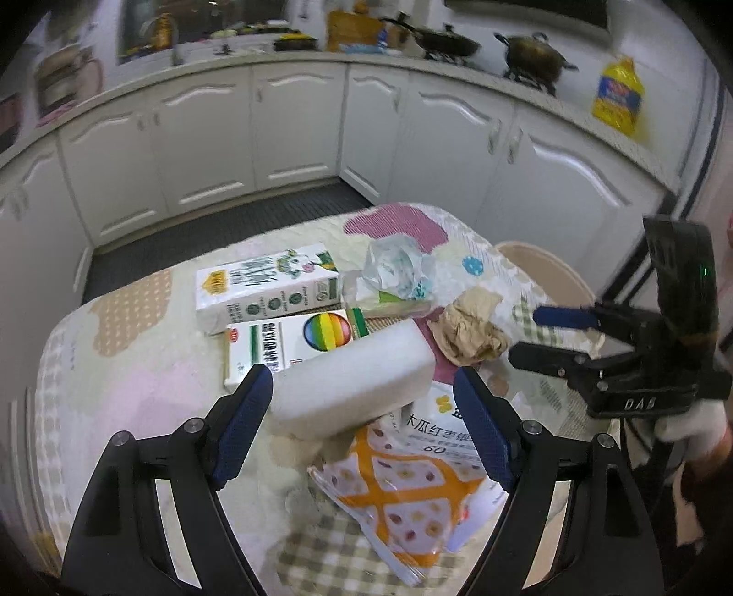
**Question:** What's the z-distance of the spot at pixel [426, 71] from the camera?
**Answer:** about 68.8cm

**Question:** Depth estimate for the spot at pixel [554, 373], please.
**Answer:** about 13.6cm

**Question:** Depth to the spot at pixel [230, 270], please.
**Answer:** about 21.2cm

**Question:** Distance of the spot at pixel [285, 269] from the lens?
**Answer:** about 21.9cm

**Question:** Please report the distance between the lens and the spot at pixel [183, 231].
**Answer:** about 109.8cm

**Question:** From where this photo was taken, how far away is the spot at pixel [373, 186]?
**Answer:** about 123.6cm

